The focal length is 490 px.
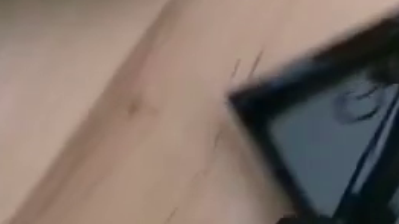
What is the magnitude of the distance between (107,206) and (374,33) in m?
0.09

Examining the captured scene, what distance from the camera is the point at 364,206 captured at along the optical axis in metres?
0.13

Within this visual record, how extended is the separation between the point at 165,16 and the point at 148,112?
30 mm

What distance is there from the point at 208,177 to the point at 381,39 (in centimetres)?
6.3

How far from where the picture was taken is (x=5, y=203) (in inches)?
5.15

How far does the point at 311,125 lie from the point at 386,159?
0.076 ft

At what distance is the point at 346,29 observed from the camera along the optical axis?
0.15 m

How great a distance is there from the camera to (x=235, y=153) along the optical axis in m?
0.14

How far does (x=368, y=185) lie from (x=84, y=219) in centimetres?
7.6

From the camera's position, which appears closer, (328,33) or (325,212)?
(325,212)

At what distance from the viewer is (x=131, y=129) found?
138mm

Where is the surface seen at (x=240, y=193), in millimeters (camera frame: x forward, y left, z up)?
(133, -11, -22)

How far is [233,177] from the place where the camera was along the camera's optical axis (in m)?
0.13

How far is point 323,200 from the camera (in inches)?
5.07

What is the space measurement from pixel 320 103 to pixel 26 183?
81 millimetres

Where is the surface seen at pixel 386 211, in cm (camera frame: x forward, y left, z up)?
(12.8, -5.1, -2.7)

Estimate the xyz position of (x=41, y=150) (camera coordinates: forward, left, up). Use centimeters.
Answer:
(13.5, 4.1, -1.0)

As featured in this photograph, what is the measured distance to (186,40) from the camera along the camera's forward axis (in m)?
0.15

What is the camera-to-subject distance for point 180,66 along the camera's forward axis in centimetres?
14.4
